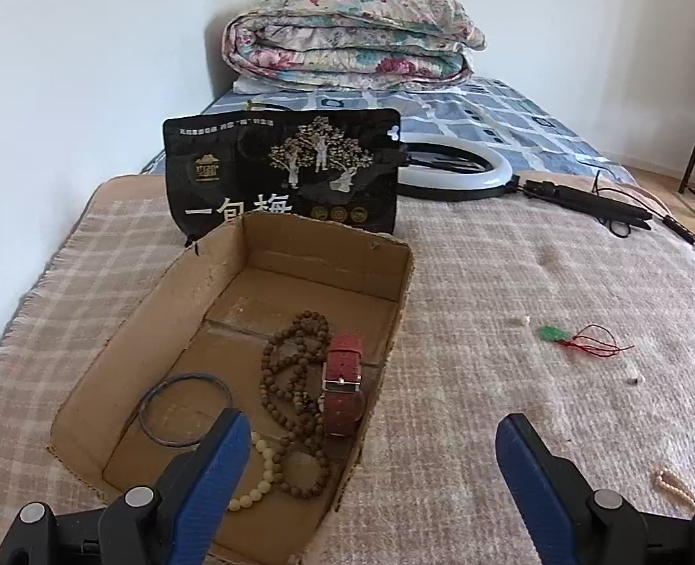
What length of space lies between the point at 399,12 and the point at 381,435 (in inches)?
42.13

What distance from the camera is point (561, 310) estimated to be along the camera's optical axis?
0.352 meters

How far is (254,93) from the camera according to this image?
1.049m

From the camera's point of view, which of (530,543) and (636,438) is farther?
(636,438)

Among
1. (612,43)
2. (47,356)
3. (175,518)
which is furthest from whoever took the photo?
(612,43)

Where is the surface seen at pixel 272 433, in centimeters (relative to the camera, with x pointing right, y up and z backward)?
(-5.1, -10.0, -25.2)

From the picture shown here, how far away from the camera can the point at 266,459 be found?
0.231 m

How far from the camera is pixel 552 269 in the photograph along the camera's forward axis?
1.330 feet

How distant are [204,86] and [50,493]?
1.057m

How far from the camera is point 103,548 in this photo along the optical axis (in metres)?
0.052

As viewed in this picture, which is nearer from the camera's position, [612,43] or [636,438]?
[636,438]

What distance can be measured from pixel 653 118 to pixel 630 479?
2111 millimetres

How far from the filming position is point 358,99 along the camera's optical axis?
98.7cm

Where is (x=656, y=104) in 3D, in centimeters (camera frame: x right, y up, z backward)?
(153.5, 94.7, -143.7)

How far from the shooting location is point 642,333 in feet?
1.069

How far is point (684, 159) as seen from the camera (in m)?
1.603

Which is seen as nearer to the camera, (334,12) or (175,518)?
(175,518)

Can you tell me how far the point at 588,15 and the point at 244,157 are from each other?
1763mm

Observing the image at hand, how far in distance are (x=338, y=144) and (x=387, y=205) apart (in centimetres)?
7.7

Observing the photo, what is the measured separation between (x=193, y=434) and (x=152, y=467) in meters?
0.038

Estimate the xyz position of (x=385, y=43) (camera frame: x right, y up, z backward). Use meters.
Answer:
(0.098, 0.679, -0.989)

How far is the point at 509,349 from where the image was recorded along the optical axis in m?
0.318

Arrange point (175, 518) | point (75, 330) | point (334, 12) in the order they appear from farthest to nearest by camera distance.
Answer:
point (334, 12), point (75, 330), point (175, 518)
